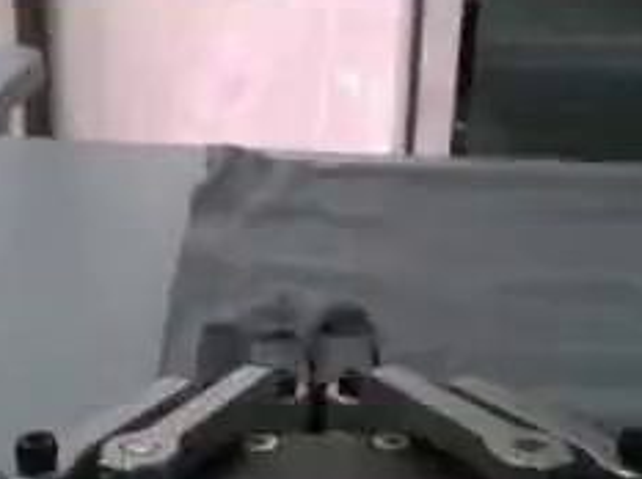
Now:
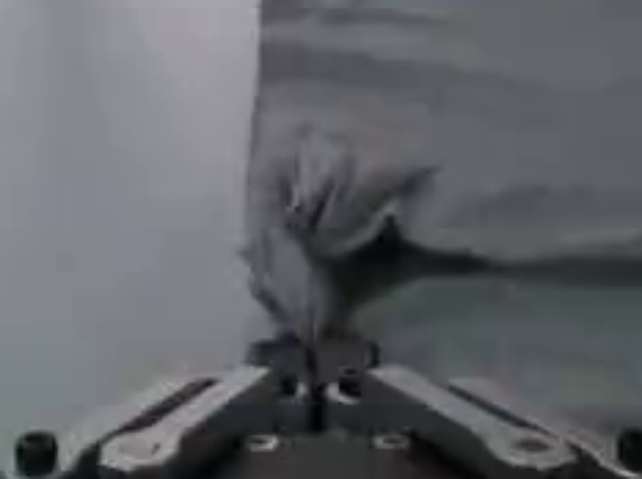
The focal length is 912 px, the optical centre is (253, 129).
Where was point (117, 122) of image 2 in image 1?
[21, 339]
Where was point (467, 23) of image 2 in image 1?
[396, 238]
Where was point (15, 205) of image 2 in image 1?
out of view
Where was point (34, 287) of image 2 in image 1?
out of view
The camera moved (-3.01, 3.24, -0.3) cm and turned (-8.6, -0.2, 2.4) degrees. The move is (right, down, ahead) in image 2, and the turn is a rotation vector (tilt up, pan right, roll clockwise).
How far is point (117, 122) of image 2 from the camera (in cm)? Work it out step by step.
Same point in image 1: (21, 339)
Lens distortion: small
With the camera's turn undone = (21, 339) rotated by (8.6, 0.2, -2.4) degrees = (36, 208)
Parallax in y = 208 - 122 = 86 px
Pixels from centre = 208 - 129 = 79 px
Depth = (focal length · move down - pixels from centre · move ahead) / parallax = (912 · 3.24 - 79 · (-0.3)) / 86 = (2954.88 - (-23.7)) / 86 = 2978.58 / 86 = 34.6 cm
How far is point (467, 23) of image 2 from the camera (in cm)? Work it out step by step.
Same point in image 1: (396, 238)
Lens distortion: small
With the camera's turn undone = (396, 238) rotated by (8.6, 0.2, -2.4) degrees = (400, 95)
Parallax in y = 95 - 23 = 72 px
Pixels from centre = 95 - 129 = -34 px
Depth = (focal length · move down - pixels from centre · move ahead) / parallax = (912 · 3.24 - (-34) · (-0.3)) / 72 = (2954.88 - 10.2) / 72 = 2944.68 / 72 = 40.9 cm
